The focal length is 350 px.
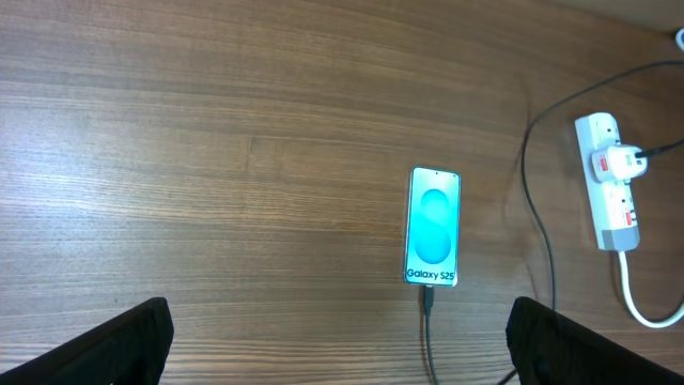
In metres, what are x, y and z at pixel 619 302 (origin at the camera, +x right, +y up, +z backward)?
(0.412, -0.162, -0.511)

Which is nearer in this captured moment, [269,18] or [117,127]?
[117,127]

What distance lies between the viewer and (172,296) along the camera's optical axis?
355 mm

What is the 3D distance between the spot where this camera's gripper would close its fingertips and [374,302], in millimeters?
332

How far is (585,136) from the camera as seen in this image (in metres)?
0.521

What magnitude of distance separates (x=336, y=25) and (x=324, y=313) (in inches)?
14.22

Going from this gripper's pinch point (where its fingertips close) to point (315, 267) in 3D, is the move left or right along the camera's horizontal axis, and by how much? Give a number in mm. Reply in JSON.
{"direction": "left", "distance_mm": 30}

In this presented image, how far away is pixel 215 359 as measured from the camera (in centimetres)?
35.7

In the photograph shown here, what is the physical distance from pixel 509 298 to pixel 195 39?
0.512 metres

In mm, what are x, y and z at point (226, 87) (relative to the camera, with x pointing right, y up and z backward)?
(-136, 123, -401)

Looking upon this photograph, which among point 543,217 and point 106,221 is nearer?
point 106,221

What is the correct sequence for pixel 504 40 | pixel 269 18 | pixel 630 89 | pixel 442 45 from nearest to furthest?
pixel 269 18 < pixel 442 45 < pixel 504 40 < pixel 630 89

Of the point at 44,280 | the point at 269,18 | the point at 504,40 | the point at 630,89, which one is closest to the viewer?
the point at 44,280

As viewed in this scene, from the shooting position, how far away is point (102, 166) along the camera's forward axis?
0.355 m

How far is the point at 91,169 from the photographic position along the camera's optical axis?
1.154 ft

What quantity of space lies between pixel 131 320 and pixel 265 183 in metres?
0.324

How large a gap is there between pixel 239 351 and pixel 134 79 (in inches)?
12.41

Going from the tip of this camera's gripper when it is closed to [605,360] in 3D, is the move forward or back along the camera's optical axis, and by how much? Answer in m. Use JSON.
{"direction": "back", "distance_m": 0.033}

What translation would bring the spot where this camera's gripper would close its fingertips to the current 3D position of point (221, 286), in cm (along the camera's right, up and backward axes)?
(-12.8, -6.5, -27.3)

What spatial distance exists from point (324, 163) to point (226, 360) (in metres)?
0.241

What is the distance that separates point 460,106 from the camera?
1.587 feet

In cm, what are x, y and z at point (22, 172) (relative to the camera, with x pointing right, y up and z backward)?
(-31.4, 2.0, -33.6)

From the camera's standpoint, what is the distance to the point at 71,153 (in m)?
0.349

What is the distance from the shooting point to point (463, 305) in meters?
0.441

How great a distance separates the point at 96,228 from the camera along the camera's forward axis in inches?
13.60

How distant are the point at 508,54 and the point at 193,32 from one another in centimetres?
44.1

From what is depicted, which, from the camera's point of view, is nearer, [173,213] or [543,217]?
[173,213]
